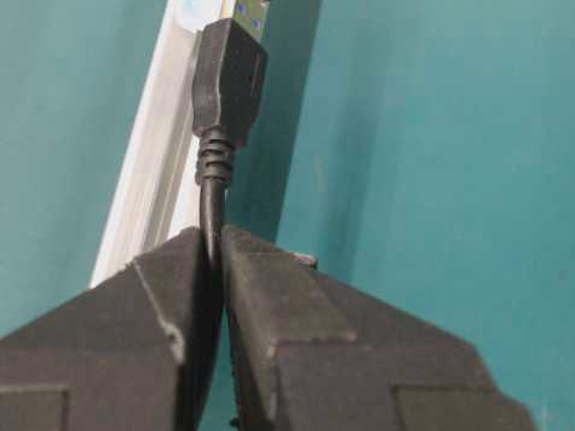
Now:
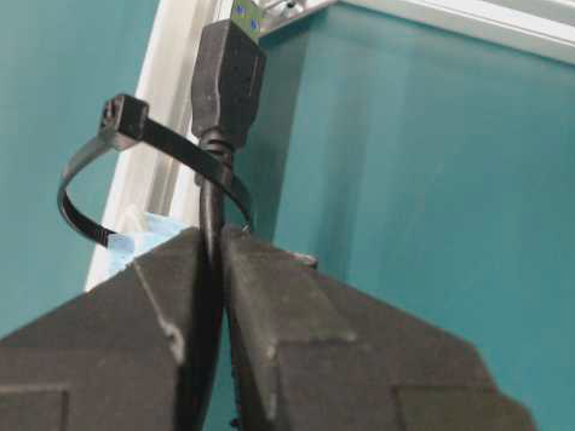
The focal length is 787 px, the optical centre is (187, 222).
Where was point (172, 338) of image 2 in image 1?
on the gripper
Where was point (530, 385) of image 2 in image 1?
[540, 149]
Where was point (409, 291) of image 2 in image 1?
[436, 68]
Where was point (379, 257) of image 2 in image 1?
[410, 40]
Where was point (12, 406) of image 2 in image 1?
on the gripper
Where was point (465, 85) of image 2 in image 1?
out of view
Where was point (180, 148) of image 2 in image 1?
moved
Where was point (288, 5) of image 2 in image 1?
out of view
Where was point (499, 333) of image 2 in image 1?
[513, 106]
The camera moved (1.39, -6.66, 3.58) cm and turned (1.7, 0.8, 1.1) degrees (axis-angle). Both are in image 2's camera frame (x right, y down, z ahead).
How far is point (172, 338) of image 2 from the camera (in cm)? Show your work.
In image 1: it moves with the camera, so can't triangulate
Depth by eye ≈ 10.0 cm
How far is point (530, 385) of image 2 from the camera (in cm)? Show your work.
In image 1: (540, 149)
Lens distortion: small
Without the rotation = (540, 149) rotated by (-1.7, -0.8, -1.1) degrees = (525, 166)
Parallax in y = 166 − 385 = -219 px
Pixels from centre = 166 − 222 = -56 px
Depth = (focal length × move down − pixels from centre × move ahead) ÷ parallax = (787 × (-6.66) − (-56) × 3.58) ÷ (-219) = (-5241.42 − (-200.48)) ÷ (-219) = -5040.94 ÷ (-219) = 23.0 cm
